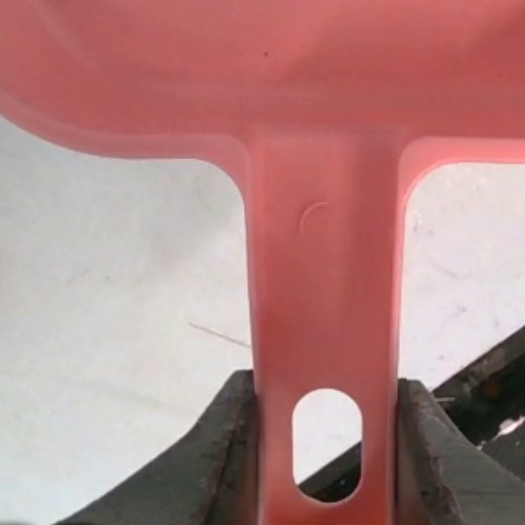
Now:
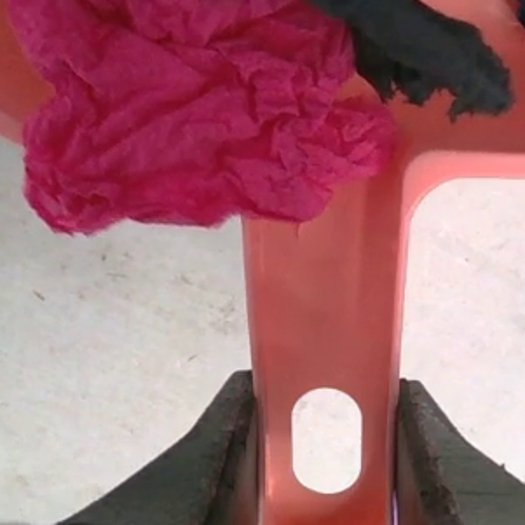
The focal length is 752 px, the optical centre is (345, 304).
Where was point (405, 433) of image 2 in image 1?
on the gripper
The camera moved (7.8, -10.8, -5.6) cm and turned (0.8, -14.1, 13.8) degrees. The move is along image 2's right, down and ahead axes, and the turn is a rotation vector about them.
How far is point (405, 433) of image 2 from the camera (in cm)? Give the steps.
Same point in image 1: it moves with the camera, so can't triangulate
Estimated depth ~ 11.3 cm
